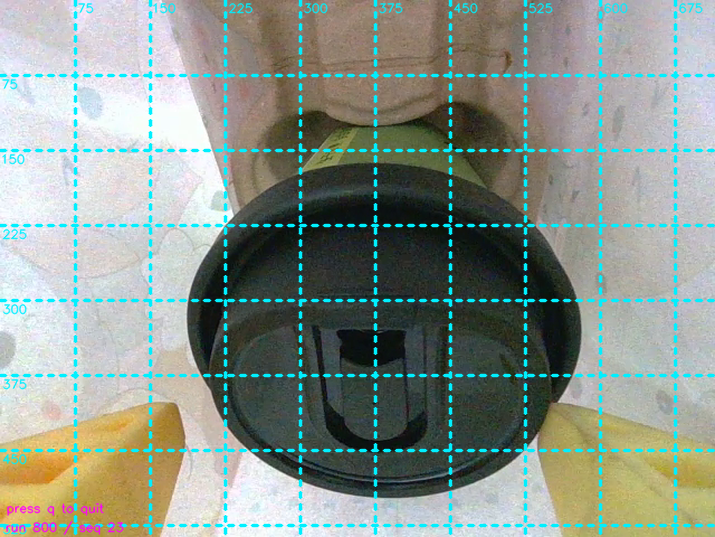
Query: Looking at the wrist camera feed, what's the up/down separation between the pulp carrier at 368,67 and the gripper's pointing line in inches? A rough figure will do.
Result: up: 3
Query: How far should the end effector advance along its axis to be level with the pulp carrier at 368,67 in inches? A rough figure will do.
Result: 3
